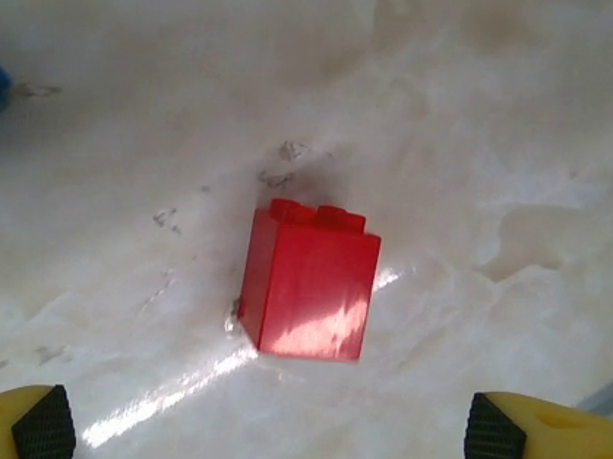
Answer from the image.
Before I do anything, I need to know how wide the red lego at (309, 284) is. (Unit: centimetres) Roughly is fine. Return JSON.
Answer:
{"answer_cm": 4}
Which is the more faraway one, the red lego at (309, 284) or the polished worktop at (509, 116)? Return JSON.
Answer:
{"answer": "polished worktop"}
From the red lego at (309, 284), how far is the polished worktop at (509, 116)? (Unit: centimetres) Roughly is fine. Return JSON.
Answer:
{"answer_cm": 10}
